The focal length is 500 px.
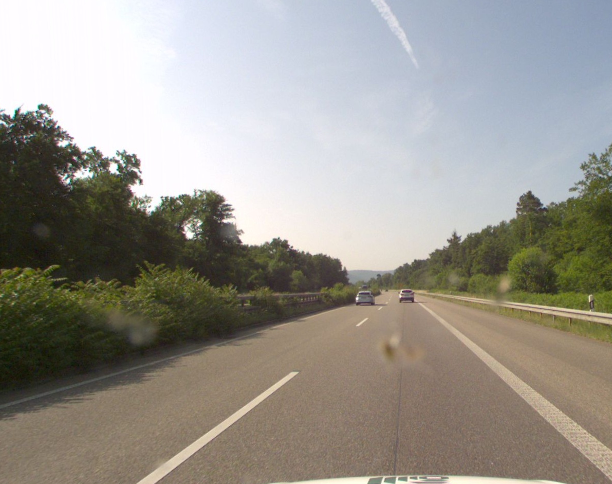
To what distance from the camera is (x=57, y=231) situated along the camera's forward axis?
44702 millimetres

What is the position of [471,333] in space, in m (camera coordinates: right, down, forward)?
(5.78, 3.11, 16.32)

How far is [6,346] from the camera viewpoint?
8899mm

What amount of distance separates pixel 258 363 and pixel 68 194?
4286cm

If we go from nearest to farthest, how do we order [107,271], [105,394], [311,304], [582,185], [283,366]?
[105,394] < [283,366] < [311,304] < [582,185] < [107,271]

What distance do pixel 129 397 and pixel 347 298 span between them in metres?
50.0

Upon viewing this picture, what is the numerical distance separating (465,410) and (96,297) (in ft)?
32.9

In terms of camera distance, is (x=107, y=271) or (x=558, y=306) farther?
(x=107, y=271)

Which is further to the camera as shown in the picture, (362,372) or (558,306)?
(558,306)

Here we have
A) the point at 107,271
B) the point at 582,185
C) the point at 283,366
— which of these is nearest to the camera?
the point at 283,366

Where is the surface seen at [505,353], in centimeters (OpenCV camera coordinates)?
(478, 260, 1104)

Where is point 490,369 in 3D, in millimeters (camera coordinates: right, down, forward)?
(3508, 2367, 8782)

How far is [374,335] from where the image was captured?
16641 millimetres

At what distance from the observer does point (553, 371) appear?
837cm

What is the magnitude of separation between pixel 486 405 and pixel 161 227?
69896 millimetres

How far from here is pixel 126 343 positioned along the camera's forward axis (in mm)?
12522

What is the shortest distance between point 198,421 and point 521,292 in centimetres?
2960

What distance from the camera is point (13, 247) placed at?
4536 cm

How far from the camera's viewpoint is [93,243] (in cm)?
5960

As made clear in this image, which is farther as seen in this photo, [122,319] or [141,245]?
[141,245]

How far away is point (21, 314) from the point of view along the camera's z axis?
9.79m

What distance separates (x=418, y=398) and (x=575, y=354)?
584 cm

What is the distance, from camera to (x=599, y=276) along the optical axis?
1506 inches
